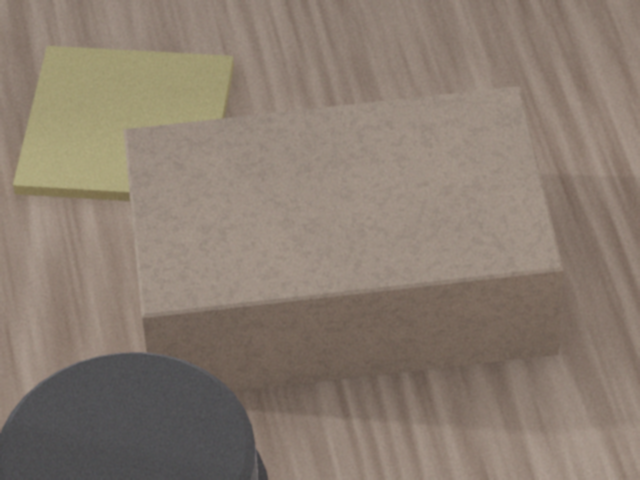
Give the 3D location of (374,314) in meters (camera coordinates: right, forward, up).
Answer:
(0.015, 0.740, -0.020)

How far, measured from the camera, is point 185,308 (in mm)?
730

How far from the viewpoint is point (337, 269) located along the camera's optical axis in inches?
29.04

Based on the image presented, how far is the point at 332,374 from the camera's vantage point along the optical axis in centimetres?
75.8

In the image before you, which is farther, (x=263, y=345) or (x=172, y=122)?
(x=172, y=122)

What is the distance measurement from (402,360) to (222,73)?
0.126 metres

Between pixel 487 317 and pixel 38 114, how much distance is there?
164 millimetres

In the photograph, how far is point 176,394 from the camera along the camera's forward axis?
60.9 centimetres

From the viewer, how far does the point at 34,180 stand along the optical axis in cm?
80.8

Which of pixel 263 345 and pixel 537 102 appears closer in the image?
pixel 263 345

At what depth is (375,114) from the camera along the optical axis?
775mm

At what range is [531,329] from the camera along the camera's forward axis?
2.471ft

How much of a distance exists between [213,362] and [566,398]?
0.322ft

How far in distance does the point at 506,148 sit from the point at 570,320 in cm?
5.2

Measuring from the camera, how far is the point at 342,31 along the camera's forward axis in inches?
33.51

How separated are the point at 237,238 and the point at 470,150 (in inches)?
2.83

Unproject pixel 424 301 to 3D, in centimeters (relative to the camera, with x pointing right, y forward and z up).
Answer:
(2.8, 73.9, -1.7)

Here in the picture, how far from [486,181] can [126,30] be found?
15.3 cm

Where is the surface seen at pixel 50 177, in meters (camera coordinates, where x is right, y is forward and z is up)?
(-0.080, 0.809, 0.019)

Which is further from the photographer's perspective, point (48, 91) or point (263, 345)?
point (48, 91)

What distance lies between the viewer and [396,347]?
0.752 m
